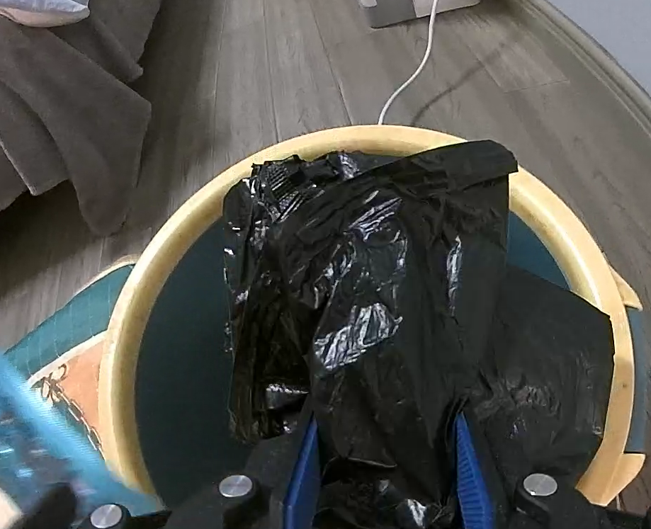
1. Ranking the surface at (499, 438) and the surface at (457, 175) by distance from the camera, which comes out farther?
The surface at (457, 175)
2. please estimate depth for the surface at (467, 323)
4.1 in
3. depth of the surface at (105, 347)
8.5 in
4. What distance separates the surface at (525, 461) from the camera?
3.1 in
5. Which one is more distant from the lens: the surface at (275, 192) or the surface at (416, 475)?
The surface at (275, 192)
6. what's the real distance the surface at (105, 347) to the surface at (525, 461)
8.5 in
